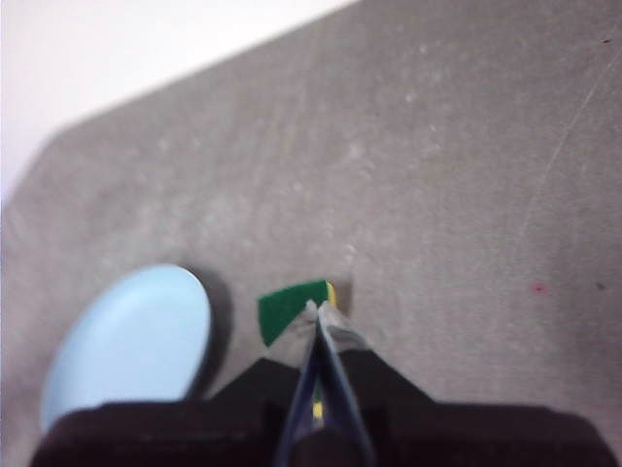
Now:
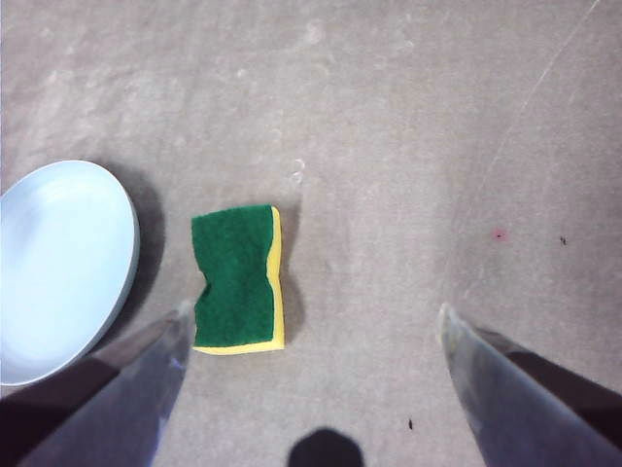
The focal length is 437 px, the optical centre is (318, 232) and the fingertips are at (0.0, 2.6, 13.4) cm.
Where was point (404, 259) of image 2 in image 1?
[452, 319]
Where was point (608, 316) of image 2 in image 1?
out of view
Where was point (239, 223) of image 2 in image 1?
[298, 297]
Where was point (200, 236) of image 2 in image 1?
[265, 313]
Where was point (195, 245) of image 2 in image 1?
[261, 322]
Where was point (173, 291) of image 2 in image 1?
[240, 369]
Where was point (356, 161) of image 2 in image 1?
[399, 240]
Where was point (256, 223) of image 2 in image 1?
[312, 295]
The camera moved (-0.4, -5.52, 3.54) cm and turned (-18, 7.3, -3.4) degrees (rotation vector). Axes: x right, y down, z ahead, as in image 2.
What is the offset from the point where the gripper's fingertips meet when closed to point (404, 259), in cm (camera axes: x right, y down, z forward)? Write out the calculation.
Same point in image 1: (452, 319)
Lens distortion: small
Corrected for the turn = (452, 319) rotated by (18, -7.3, 3.4) degrees = (390, 186)
Disparity in y = 186 - 259 = -73 px
Pixels from centre = 186 - 232 = -46 px
Depth = (focal length * move down - pixels from centre * move ahead) / disparity = (437 * (-5.52) - (-46) * 3.54) / (-73) = (-2412.24 - (-162.84)) / (-73) = -2249.4 / (-73) = 30.8 cm
Right of the camera = (x - centre x) * depth / focal length = (404 - 318) * 30.8 / 437 = 6.1 cm
Down from the camera = (y - centre y) * depth / focal length = (259 - 232) * 30.8 / 437 = 1.9 cm
Offset = (right, down, depth) - fingertips = (6.1, 1.9, 30.8) - (0.0, 2.6, 13.4) = (6.1, -0.7, 17.4) cm
Is that point where the fingertips would close? no
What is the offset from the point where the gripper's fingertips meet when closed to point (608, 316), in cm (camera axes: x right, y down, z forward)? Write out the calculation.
Same point in image 1: out of view, so can't triangulate
Depth ~ 25.6 cm
Right of the camera = (x - centre x) * depth / focal length = (608 - 318) * 25.6 / 437 = 17.0 cm
Down from the camera = (y - centre y) * depth / focal length = (316 - 232) * 25.6 / 437 = 4.9 cm
Offset = (right, down, depth) - fingertips = (17.0, 4.9, 25.6) - (0.0, 2.6, 13.4) = (17.0, 2.3, 12.2) cm
Is that point where the fingertips would close? no
